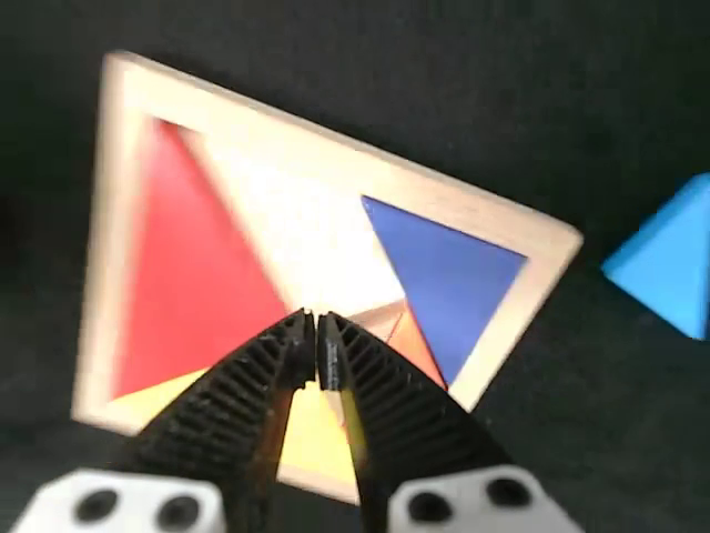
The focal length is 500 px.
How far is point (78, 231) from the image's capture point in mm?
153

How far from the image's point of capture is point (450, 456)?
0.280ft

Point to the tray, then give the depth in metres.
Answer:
(530, 279), 0.146 metres

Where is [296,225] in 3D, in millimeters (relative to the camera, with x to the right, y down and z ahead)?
(-15, -10, 146)

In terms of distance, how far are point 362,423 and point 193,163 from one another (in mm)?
86

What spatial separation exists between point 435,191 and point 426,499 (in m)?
0.082

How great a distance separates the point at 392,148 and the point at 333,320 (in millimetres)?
49

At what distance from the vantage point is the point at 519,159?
0.136 meters

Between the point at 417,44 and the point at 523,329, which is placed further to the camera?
the point at 523,329

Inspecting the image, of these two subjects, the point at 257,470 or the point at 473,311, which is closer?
the point at 257,470

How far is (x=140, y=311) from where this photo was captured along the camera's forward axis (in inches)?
6.39

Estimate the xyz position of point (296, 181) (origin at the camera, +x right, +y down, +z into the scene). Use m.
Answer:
(-0.014, -0.022, 0.140)

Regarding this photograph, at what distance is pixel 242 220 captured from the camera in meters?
0.146

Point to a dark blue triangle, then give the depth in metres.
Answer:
(449,277), 0.147 metres

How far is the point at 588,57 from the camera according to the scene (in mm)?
124

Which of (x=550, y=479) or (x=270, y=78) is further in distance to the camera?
(x=550, y=479)

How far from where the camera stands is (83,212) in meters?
0.150

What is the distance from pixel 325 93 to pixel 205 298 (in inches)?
2.87

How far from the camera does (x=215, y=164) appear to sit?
0.139m
